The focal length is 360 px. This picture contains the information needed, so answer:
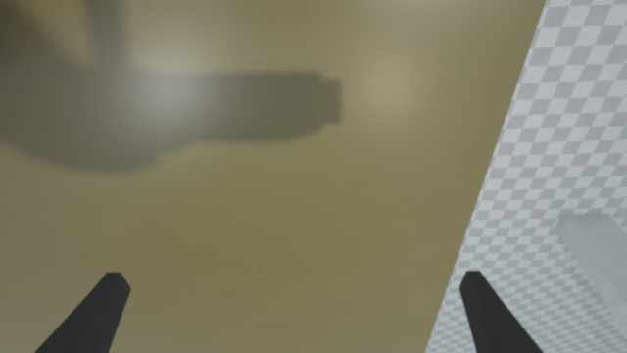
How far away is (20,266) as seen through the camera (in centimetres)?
33.8

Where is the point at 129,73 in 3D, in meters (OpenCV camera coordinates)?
(-0.107, -0.060, 0.212)

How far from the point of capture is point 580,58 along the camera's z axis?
1133 millimetres

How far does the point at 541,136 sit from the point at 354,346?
1234 mm

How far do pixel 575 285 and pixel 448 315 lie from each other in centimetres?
67.4

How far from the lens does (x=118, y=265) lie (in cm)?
33.4

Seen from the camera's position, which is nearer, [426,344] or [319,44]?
[319,44]

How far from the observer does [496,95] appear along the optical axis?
8.57 inches

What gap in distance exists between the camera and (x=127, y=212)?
0.946 ft

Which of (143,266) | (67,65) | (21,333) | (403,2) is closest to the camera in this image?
(403,2)

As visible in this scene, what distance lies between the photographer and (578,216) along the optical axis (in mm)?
1562

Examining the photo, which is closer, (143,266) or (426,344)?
(143,266)

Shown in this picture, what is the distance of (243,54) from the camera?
204 mm

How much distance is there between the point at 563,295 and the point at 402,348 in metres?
2.048

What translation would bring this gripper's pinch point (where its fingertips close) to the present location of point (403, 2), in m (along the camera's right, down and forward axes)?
(0.052, -0.122, 0.067)

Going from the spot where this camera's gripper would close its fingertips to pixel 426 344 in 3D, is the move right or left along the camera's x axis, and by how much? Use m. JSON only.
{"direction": "right", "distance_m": 0.139}

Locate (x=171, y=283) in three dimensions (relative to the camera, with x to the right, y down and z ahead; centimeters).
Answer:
(-13.7, 10.4, 35.2)

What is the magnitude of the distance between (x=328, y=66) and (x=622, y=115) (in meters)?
1.502

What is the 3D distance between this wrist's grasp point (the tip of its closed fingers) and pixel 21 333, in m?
0.478

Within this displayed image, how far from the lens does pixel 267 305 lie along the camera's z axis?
0.375 metres

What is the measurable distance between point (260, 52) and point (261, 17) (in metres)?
0.019

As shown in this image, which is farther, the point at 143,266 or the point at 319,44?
the point at 143,266

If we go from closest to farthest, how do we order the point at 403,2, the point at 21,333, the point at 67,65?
1. the point at 403,2
2. the point at 67,65
3. the point at 21,333

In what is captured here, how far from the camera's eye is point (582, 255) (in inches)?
57.38

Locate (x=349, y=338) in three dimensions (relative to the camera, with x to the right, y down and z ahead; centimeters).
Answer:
(4.1, 18.6, 41.8)

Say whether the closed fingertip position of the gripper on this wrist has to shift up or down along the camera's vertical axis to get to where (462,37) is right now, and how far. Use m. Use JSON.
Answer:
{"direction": "up", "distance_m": 0.108}

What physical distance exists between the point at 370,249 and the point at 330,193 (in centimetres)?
7.5
